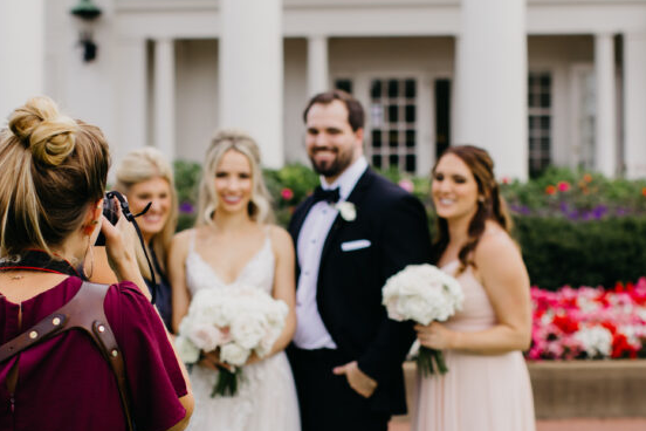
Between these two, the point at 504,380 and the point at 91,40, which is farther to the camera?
the point at 91,40

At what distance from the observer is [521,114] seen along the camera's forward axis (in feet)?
47.3

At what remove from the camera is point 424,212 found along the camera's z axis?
4.88 m

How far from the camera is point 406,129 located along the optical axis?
1968 cm

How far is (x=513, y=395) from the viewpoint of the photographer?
4402 millimetres

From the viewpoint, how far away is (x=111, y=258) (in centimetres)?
254

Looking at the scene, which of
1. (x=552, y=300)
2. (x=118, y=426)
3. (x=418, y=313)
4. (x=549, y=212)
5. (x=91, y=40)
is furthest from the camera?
(x=91, y=40)

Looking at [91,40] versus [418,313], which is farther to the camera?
[91,40]

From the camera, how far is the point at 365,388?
15.1 ft

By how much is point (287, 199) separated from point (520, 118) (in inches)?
134

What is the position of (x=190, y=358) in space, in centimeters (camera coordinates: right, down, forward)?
(-53, 57, 446)

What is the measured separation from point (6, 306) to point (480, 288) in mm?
2669

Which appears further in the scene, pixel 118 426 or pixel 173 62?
pixel 173 62

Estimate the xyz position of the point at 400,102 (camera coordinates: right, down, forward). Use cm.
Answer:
(134, -195, 1978)

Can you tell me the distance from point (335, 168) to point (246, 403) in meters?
1.08

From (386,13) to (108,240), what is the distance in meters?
16.8

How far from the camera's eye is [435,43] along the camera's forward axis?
64.6 ft

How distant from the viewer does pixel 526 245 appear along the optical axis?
1164 centimetres

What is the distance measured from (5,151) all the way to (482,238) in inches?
106

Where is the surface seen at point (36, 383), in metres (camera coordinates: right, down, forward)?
(-0.54, 0.32, 2.11)

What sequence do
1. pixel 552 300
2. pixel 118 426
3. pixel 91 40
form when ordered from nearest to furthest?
pixel 118 426
pixel 552 300
pixel 91 40

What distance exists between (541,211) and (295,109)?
24.4 feet

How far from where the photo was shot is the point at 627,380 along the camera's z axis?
9.44 metres
